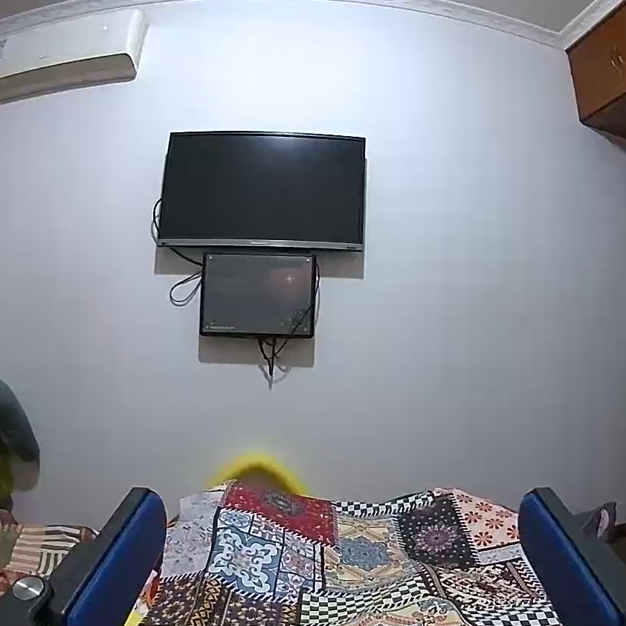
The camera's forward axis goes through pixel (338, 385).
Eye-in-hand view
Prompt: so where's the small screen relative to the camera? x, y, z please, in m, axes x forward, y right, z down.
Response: (1.525, -0.285, -0.245)

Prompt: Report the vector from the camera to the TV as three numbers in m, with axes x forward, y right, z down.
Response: (1.501, -0.280, -0.609)

